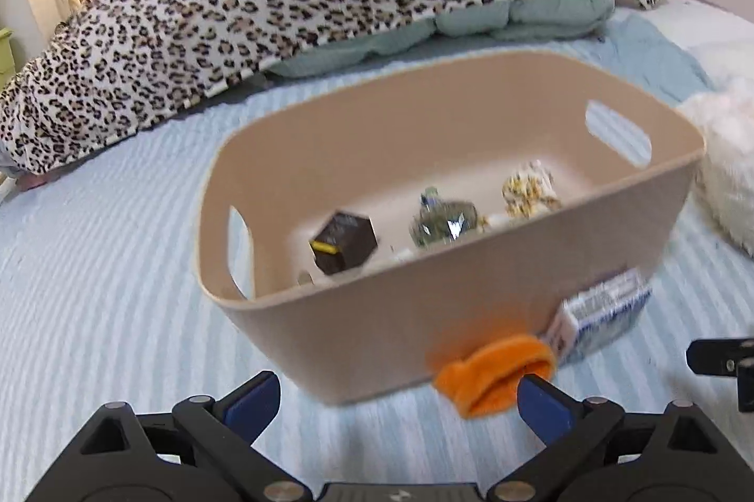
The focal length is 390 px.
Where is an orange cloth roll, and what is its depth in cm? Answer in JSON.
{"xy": [479, 384], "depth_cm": 19.6}
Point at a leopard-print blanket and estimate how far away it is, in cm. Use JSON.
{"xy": [202, 14], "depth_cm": 44.8}
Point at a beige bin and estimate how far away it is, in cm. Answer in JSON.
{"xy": [453, 126], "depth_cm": 32.2}
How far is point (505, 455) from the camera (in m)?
0.20
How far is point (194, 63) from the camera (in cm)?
50.2
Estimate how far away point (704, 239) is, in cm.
26.2
